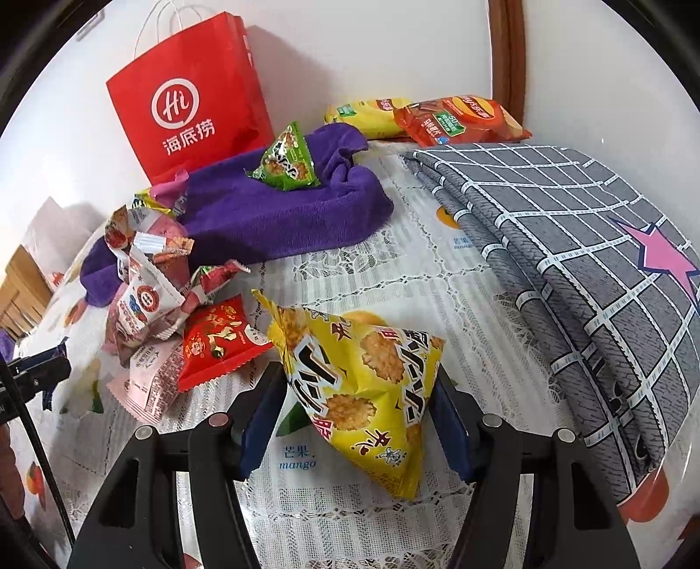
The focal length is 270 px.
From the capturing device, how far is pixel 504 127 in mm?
280

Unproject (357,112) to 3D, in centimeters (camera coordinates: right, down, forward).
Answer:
(0.3, -27.7, 33.6)

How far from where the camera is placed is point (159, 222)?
0.137 m

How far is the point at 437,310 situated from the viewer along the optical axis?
14.7 cm

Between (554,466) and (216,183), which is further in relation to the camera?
(216,183)

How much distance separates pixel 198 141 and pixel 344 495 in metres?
0.456

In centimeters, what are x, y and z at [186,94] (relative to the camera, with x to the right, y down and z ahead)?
(-24.3, -29.2, 24.5)

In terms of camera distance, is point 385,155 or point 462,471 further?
point 385,155

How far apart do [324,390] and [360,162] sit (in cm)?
28.5

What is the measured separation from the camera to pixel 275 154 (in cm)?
23.8

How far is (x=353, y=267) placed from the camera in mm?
179

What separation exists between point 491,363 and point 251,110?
0.416 metres

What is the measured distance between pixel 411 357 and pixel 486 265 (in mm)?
105

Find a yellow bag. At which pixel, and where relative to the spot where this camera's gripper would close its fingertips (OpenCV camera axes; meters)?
(363,385), offset (0.002, -0.008, -0.045)

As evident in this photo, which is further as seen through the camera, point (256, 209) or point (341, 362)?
point (256, 209)

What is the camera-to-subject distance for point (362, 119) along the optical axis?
13.19 inches

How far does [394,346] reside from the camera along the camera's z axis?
0.307 feet

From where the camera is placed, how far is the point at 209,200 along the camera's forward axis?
295 mm
